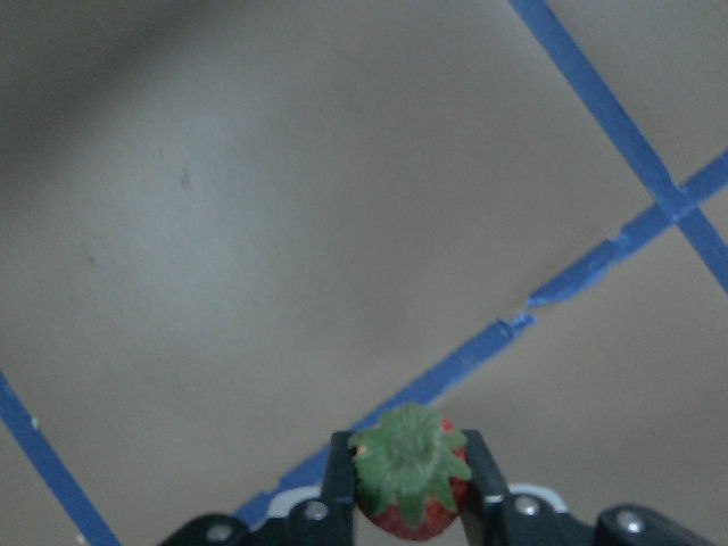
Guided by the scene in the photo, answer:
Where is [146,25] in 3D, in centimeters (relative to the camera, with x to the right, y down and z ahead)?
(-7.7, -8.8, 18.6)

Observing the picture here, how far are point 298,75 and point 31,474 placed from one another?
6.78 inches

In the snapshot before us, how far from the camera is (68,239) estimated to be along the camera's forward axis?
0.188m

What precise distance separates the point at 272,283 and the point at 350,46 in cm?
8.7

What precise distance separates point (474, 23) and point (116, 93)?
0.421 ft

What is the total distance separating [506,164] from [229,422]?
0.437 ft

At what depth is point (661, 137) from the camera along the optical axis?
182mm

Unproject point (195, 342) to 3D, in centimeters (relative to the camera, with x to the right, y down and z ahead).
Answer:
(-6.0, 2.4, 18.7)

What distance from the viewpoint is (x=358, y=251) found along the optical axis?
0.607 ft

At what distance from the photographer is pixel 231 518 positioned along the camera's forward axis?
0.109 m

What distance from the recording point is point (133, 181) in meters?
0.187

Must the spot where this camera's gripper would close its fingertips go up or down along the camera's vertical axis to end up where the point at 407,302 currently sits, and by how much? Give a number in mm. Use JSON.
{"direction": "up", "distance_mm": 48}

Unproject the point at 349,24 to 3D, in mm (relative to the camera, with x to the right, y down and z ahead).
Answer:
(-5, -87, 184)

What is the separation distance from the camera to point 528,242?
184mm

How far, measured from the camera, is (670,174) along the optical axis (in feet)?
0.597

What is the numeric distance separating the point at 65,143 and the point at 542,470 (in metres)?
0.204

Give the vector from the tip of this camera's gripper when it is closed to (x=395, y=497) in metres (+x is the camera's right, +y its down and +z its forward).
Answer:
(-0.005, -0.004, -0.034)

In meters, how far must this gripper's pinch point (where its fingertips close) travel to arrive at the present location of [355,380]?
0.036

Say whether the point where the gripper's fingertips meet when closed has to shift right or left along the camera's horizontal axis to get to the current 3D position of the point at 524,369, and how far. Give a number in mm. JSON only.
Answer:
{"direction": "right", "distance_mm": 44}

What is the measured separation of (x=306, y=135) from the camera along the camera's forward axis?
185 mm

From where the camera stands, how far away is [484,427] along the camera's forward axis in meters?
0.185

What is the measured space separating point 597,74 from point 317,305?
0.126m
